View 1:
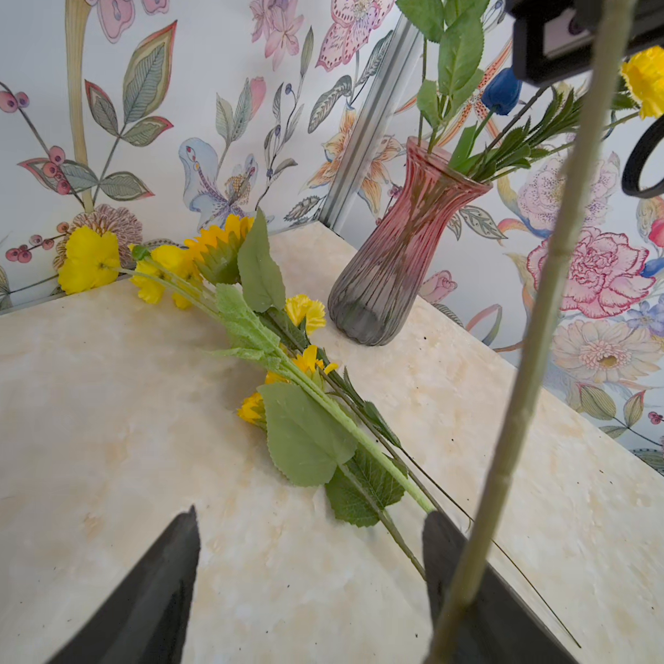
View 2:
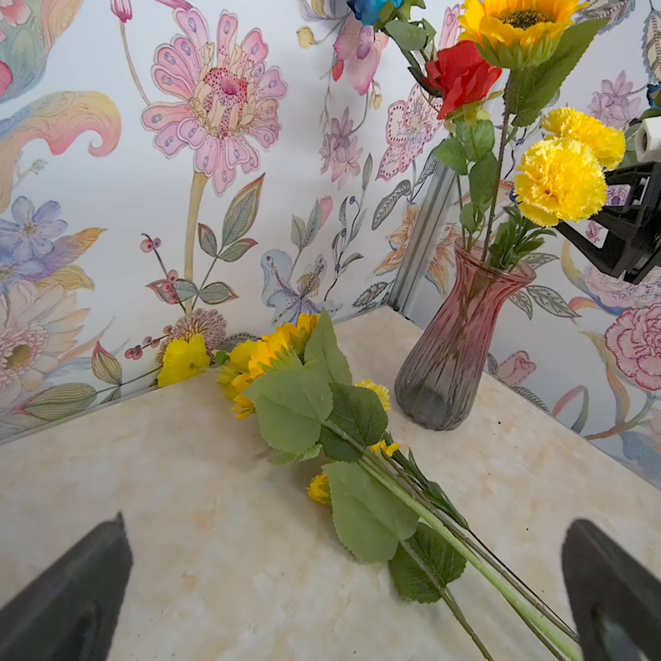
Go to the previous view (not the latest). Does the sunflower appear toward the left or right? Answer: left
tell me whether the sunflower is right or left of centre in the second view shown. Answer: right
